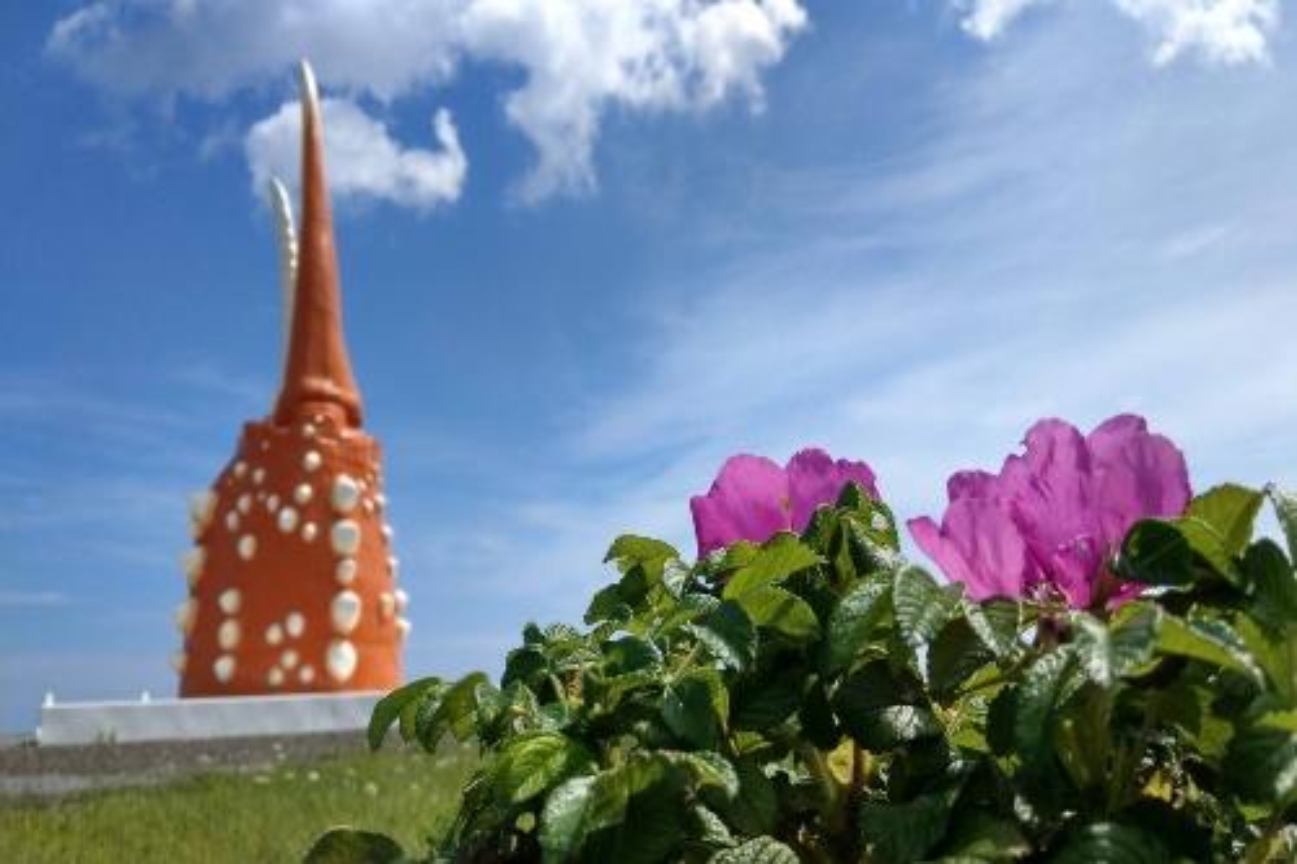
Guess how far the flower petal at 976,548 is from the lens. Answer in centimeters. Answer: roughly 67.5 cm
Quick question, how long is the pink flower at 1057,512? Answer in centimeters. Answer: roughly 7.6 cm
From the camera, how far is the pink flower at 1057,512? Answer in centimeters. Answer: roughly 67.5 cm
